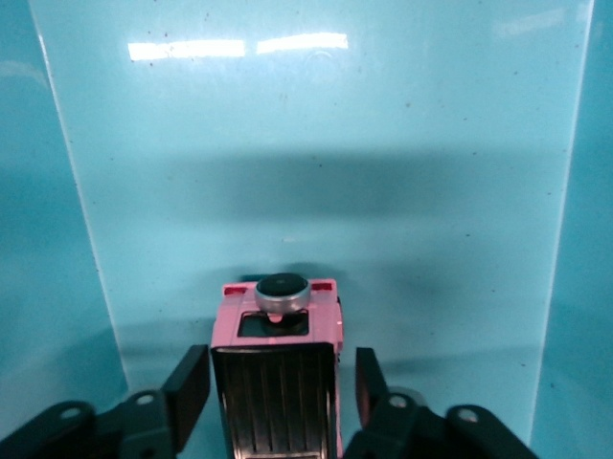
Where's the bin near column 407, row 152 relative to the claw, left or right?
Right.

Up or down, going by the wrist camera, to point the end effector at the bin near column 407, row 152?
Up.

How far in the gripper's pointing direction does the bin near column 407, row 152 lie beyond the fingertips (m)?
Around 0.006 m.

